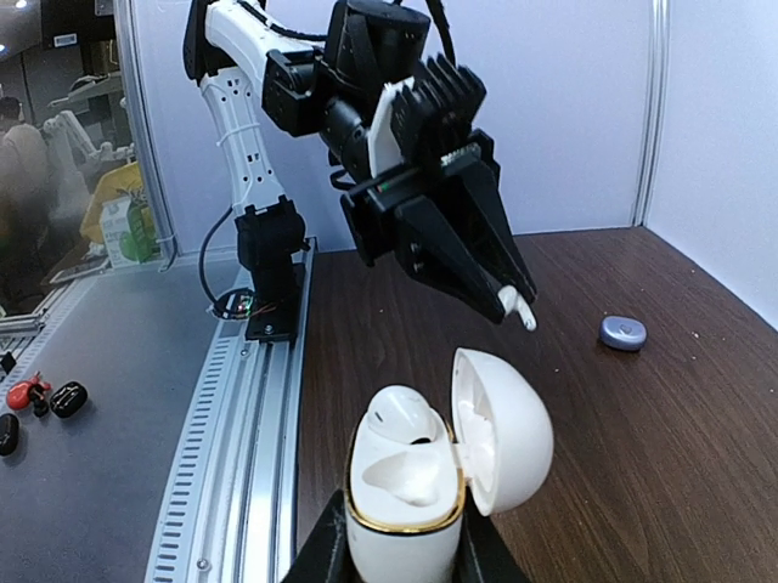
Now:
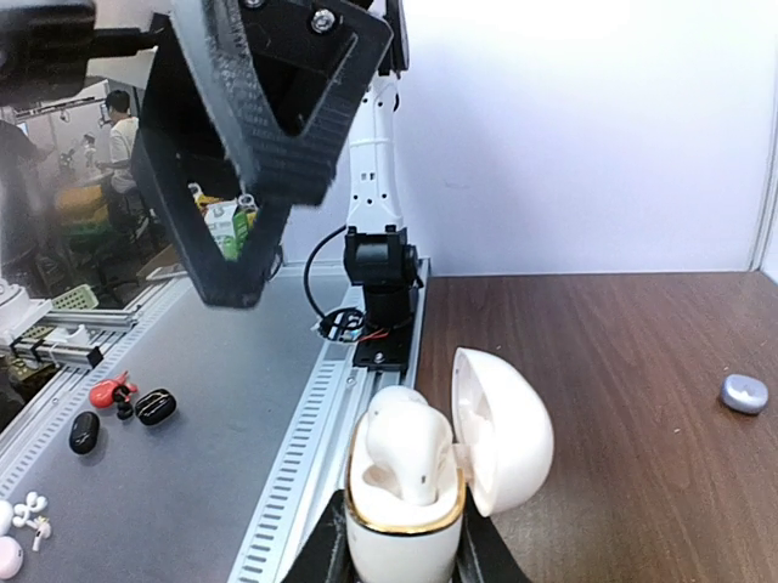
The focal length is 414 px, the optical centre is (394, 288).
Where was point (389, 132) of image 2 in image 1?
[259, 118]
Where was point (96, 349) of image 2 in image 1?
[8, 354]
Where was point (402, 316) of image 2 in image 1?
[289, 289]
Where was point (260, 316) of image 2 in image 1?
[160, 304]
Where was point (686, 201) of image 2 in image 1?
[562, 165]
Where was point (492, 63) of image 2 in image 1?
hidden
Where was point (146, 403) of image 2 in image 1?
[59, 397]
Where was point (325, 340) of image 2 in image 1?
[219, 320]
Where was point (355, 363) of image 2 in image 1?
[247, 337]
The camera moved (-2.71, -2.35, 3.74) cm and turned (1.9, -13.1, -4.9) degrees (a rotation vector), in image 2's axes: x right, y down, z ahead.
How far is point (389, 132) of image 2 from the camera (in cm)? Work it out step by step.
In image 1: (259, 118)
Lens distortion: too large to triangulate
Depth by eye ≈ 45.4 cm
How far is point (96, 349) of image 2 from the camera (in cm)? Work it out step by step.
In image 1: (8, 354)
Lens distortion: too large to triangulate
Depth by eye ≈ 53.9 cm
